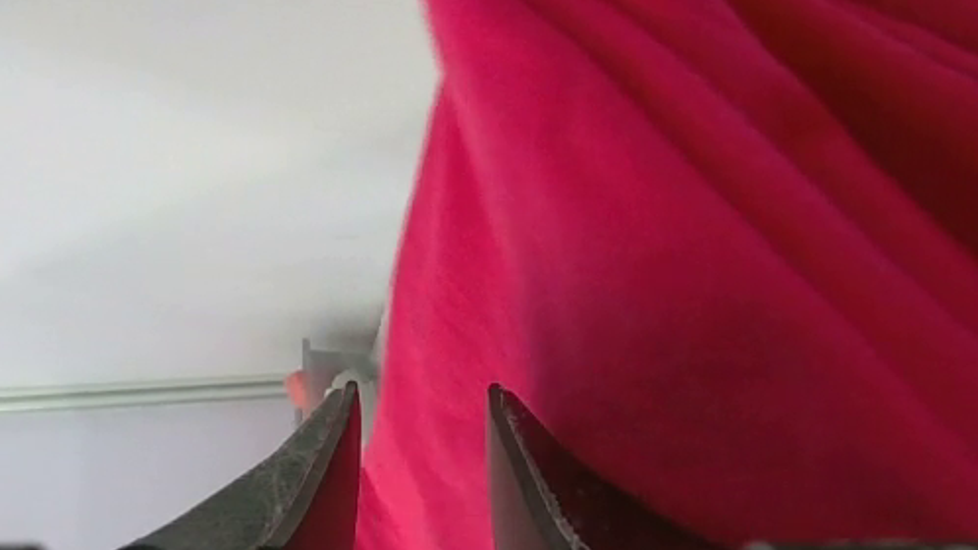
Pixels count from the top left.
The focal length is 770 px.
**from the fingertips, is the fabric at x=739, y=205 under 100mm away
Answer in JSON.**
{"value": true}

